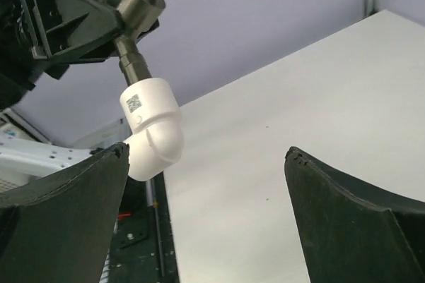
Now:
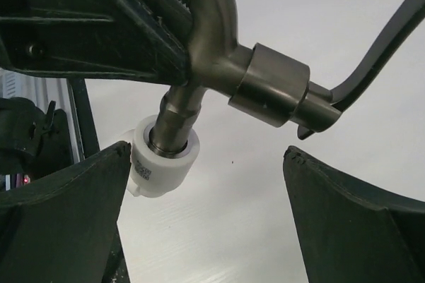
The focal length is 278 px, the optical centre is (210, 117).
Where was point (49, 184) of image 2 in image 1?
on the gripper
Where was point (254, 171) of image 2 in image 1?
[285, 206]
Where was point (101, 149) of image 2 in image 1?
[167, 190]
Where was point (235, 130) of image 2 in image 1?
[270, 174]
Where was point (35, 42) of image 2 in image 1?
moved
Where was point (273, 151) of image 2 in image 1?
hidden
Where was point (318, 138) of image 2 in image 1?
hidden
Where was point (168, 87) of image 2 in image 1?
[219, 142]
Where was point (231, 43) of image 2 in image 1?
moved
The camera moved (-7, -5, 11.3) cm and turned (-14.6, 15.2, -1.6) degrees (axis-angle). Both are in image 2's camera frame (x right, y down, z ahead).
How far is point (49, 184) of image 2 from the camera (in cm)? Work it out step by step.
Same point in image 1: it moves with the camera, so can't triangulate
Estimated depth ≈ 8.8 cm
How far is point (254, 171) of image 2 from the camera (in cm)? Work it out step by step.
Same point in image 1: (285, 206)
Lens distortion: small
Without the rotation = (285, 206) rotated by (14.6, -15.2, 1.6) degrees = (206, 131)
Parallax in x = 206 - 254 = -48 px
Pixels from centre = 206 - 210 = -4 px
Depth = (focal length × move right - pixels from centre × move ahead) / parallax = (278 × (-7) - (-4) × 11.3) / (-48) = (-1946 - (-45.2)) / (-48) = -1900.8 / (-48) = 39.6 cm
